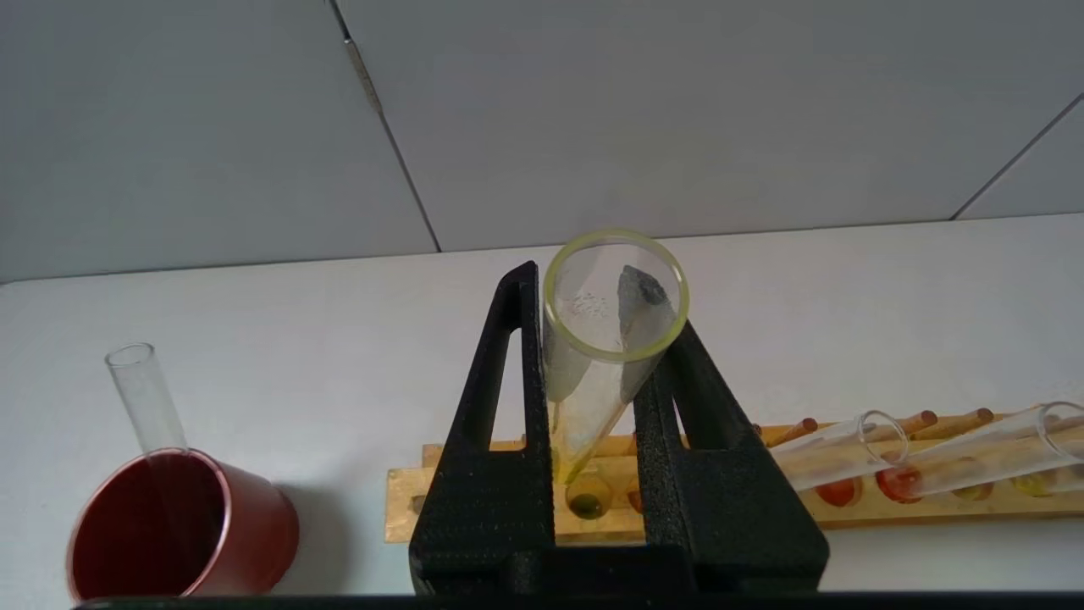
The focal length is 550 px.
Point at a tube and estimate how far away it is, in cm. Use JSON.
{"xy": [856, 447], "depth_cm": 26.9}
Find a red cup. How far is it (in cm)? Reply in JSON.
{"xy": [129, 560], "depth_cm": 29.7}
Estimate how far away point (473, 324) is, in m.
0.416
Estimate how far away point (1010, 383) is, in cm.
36.4
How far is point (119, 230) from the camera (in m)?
0.407
